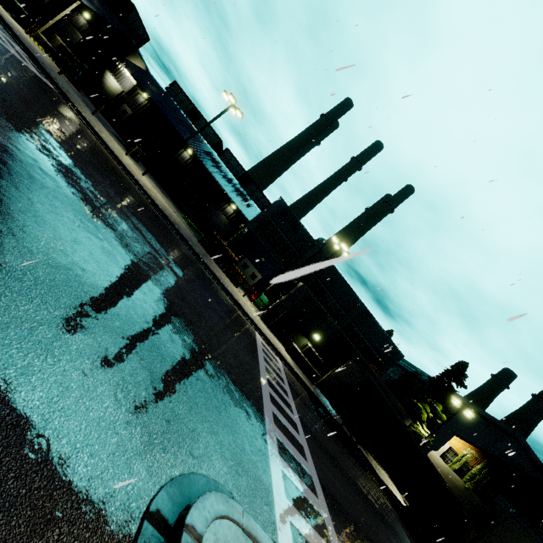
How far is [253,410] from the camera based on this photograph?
8.36 metres

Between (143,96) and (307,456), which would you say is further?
(143,96)

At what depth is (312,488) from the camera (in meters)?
8.11

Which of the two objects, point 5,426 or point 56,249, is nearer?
point 5,426

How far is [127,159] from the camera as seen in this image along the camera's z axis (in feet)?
70.8

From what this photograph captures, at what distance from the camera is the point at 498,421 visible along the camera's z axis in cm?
3850

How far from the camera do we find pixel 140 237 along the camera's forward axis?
1076cm

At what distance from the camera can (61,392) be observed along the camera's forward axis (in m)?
3.34

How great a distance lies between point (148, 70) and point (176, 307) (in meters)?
40.8

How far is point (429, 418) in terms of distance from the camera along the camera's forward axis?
94.9 feet

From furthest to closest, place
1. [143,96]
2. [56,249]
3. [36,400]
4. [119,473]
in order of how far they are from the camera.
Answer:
[143,96] > [56,249] > [119,473] > [36,400]

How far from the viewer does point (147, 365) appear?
5254mm

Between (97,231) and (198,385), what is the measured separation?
16.7ft

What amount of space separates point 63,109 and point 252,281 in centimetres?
2188

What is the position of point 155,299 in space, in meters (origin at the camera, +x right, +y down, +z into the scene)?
(-3.33, 0.82, 7.80)

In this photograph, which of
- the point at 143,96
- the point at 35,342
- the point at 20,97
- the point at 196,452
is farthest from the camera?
the point at 143,96

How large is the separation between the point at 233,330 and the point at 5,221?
10.0m

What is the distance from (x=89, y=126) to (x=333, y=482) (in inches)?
945

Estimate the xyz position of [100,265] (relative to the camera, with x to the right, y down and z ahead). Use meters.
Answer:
(-4.03, -0.13, 6.39)

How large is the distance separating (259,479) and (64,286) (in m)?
5.52

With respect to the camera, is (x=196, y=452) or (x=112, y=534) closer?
(x=112, y=534)

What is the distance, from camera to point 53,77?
17.8m

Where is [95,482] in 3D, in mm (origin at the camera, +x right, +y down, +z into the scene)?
(-1914, 2292, 2951)
